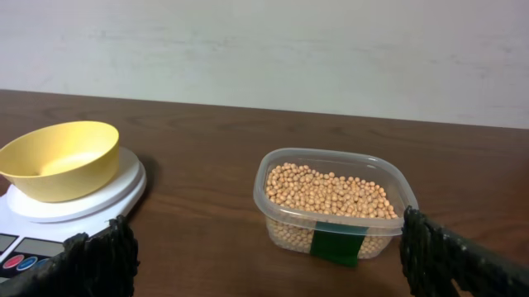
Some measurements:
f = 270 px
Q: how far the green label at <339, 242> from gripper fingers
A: 18.7 cm.
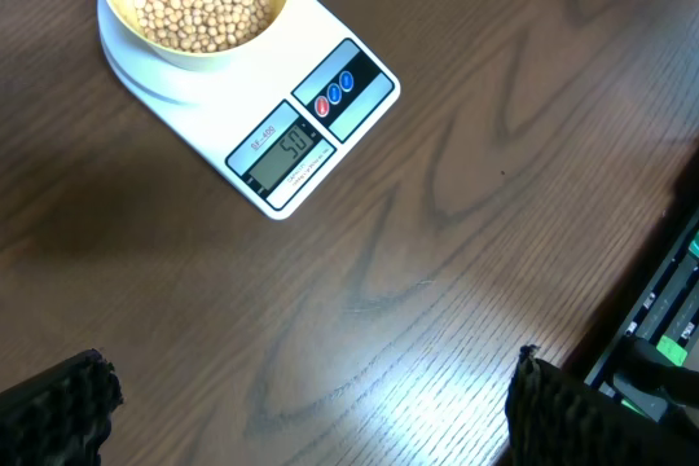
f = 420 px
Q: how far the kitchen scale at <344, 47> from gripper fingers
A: 29.5 cm.
